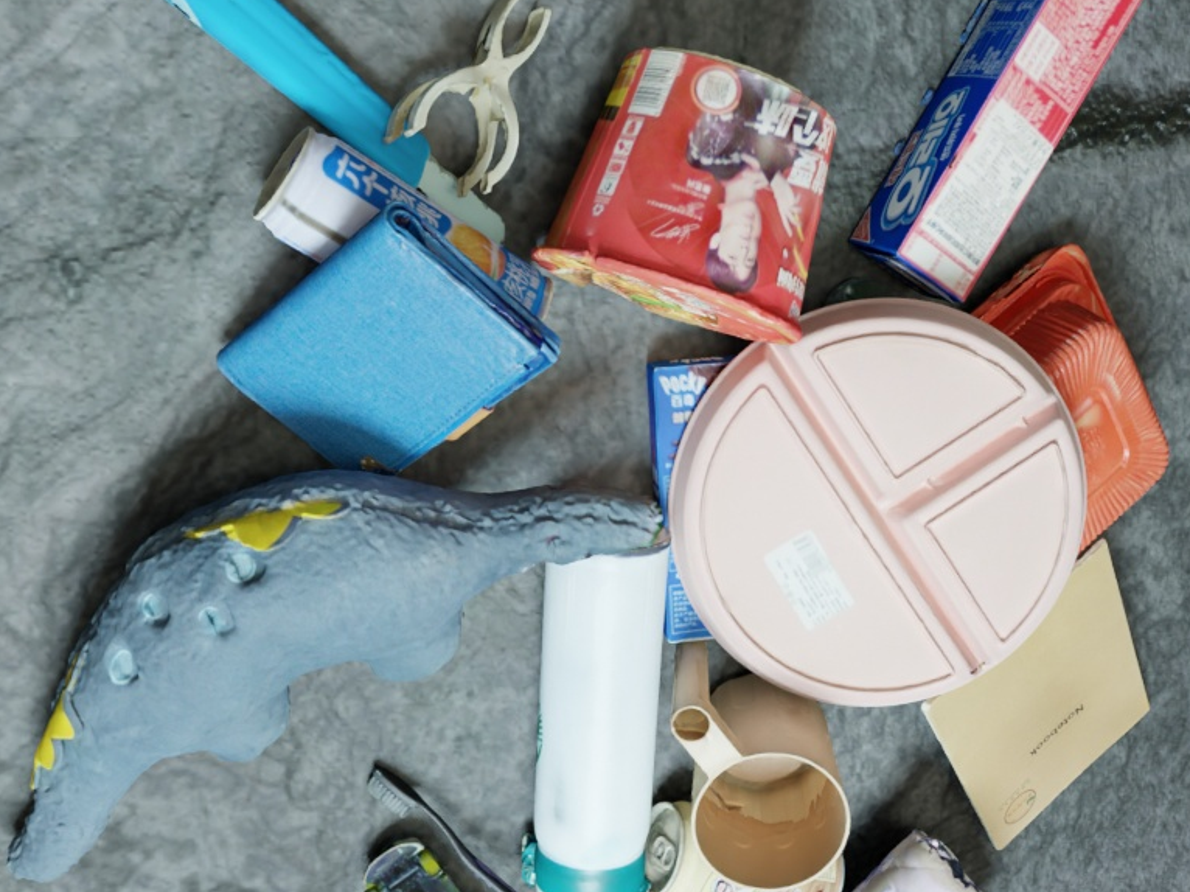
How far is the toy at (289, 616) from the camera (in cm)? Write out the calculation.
Endpoints: (8, 856), (656, 505)
True size ~ 34.8 cm
Apparent size = sqrt((656 - 8)**2 + (856 - 505)**2) = 737 px
Focal length ~ 1430 px
Distance = focal length * true size / apparent size = 1430 * 34.8 / 737 = 67.5 cm
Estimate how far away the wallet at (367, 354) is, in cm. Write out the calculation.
Endpoints: (295, 435), (482, 272)
True size ~ 11.5 cm
Apparent size = sqrt((482 - 295)**2 + (435 - 272)**2) = 248 px
Distance = focal length * true size / apparent size = 1430 * 11.5 / 248 = 66.3 cm
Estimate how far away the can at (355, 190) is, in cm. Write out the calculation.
Endpoints: (283, 154), (541, 317)
True size ~ 14.4 cm
Apparent size = sqrt((541 - 283)**2 + (317 - 154)**2) = 305 px
Distance = focal length * true size / apparent size = 1430 * 14.4 / 305 = 67.5 cm
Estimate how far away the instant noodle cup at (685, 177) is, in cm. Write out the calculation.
Endpoints: (542, 241), (800, 336)
True size ~ 13.3 cm
Apparent size = sqrt((800 - 542)**2 + (336 - 241)**2) = 275 px
Distance = focal length * true size / apparent size = 1430 * 13.3 / 275 = 69.2 cm
